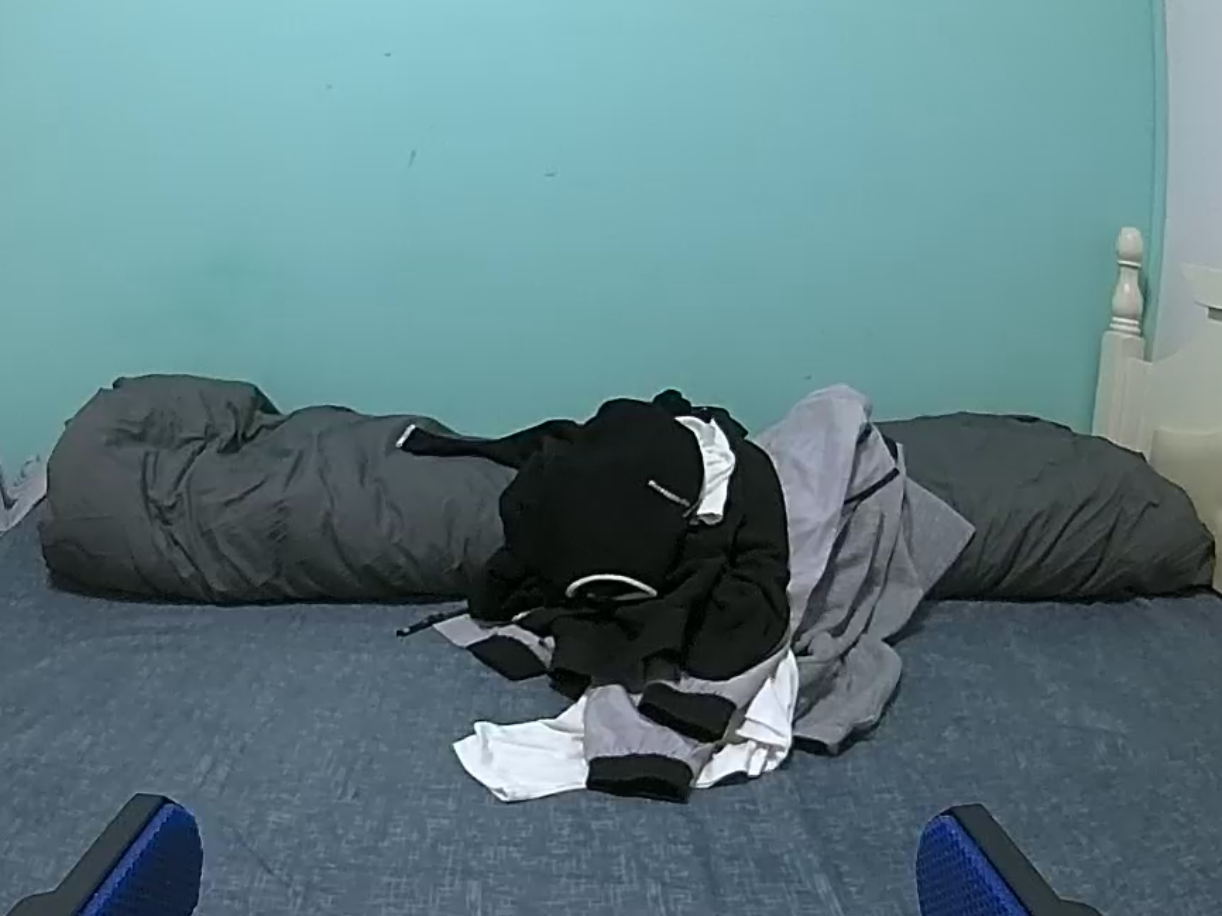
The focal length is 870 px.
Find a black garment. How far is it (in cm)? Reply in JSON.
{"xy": [606, 561], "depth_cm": 95.7}
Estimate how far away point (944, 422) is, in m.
1.41
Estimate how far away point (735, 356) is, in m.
1.44
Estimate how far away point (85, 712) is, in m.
0.82
